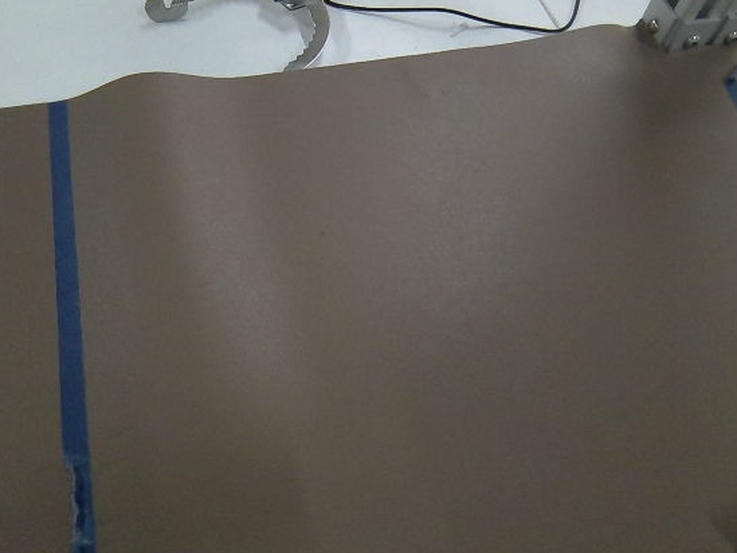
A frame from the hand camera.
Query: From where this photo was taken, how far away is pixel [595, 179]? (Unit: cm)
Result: Close to 34.7cm.
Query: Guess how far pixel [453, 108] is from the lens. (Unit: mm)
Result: That's 364mm.
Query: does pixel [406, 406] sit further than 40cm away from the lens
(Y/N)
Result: N
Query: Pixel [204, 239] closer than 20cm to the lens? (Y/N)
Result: N
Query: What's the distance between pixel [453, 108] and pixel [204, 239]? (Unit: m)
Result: It's about 0.164m.
